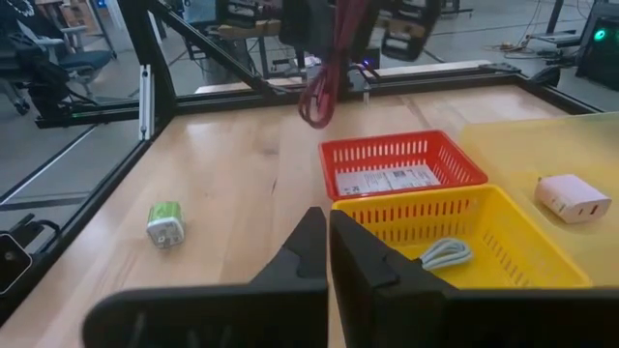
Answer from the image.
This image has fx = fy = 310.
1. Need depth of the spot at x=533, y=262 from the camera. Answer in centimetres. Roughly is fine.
24cm.
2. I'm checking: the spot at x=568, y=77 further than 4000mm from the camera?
No.
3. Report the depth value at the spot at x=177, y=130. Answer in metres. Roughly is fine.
0.60m.
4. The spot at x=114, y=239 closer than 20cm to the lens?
No.
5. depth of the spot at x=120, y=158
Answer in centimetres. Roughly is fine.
52cm.
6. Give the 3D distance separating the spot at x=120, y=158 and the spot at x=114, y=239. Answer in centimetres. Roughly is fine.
21cm.
